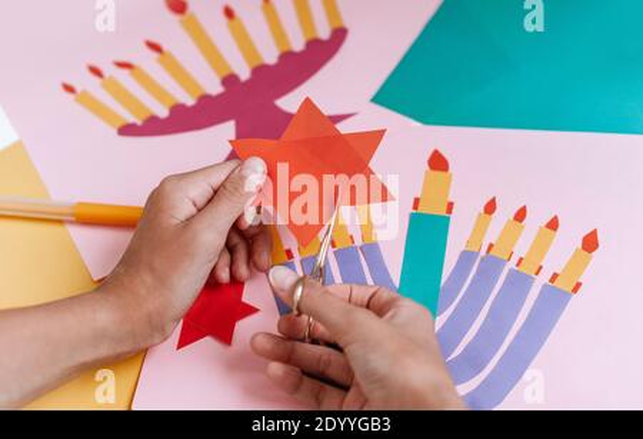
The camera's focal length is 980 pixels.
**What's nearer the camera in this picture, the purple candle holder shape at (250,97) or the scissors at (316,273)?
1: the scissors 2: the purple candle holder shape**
1

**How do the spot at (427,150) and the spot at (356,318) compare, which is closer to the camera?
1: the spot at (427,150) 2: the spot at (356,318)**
2

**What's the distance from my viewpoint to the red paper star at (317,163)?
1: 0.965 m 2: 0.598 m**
2

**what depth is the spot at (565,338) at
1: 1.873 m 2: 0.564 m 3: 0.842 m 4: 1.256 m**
2

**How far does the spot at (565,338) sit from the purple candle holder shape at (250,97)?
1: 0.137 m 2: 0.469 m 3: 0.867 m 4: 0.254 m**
4

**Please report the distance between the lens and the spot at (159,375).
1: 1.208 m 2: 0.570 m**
2

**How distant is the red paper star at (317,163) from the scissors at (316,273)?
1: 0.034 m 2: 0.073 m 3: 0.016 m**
2

